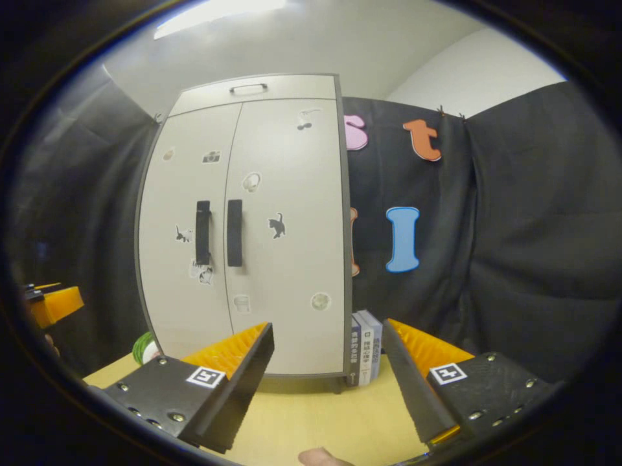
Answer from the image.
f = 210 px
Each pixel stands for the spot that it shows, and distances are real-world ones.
The Euclidean distance from the point at (199, 203) to the point at (287, 264) measures two hundred thirty-seven millimetres.
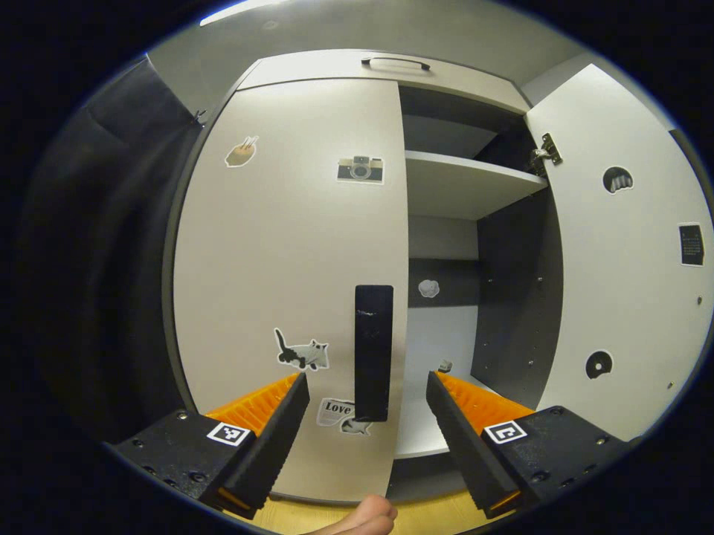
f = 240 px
The Euclidean distance from the point at (309, 128) to the point at (201, 267) measures two hundred four millimetres.
